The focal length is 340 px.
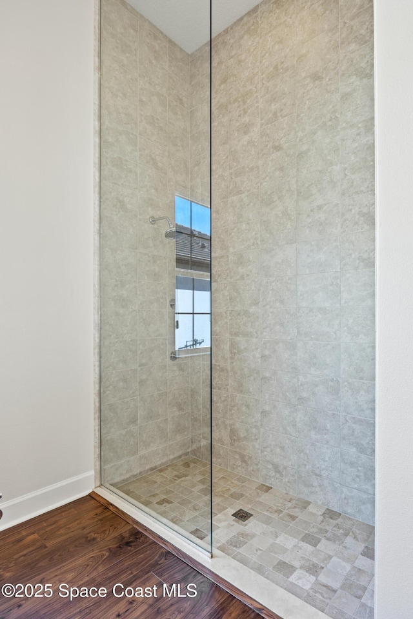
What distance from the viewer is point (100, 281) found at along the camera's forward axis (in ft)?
7.26

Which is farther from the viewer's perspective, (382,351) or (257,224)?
(257,224)

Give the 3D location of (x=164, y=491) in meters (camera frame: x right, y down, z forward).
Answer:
(-0.22, 0.96, 1.82)

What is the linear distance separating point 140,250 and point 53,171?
2.23 feet

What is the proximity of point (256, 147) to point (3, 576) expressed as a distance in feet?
8.83

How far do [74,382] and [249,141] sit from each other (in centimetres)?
198

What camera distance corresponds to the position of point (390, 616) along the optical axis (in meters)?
0.96

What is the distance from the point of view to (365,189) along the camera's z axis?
1869mm

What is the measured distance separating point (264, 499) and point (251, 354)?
2.95ft

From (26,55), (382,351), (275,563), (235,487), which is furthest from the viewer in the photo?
(235,487)

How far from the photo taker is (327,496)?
2.02 meters

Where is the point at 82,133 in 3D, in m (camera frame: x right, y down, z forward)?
(-0.77, -1.09, 2.13)

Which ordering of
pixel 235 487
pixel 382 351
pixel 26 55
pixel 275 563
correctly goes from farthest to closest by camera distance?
pixel 235 487, pixel 26 55, pixel 275 563, pixel 382 351

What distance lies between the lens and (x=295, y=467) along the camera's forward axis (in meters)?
2.16

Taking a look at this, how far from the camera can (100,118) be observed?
86.9 inches

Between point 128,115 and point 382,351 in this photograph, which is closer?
point 382,351

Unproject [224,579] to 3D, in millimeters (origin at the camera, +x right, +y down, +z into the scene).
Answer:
(73, 1113, 1418)

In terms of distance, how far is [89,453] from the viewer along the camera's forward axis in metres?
2.15

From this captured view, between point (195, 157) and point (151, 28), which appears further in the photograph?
point (151, 28)

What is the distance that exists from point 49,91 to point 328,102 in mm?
1605

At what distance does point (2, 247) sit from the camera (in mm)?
1770

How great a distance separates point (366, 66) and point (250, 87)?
81 centimetres

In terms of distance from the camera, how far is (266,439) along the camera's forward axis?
2.31m
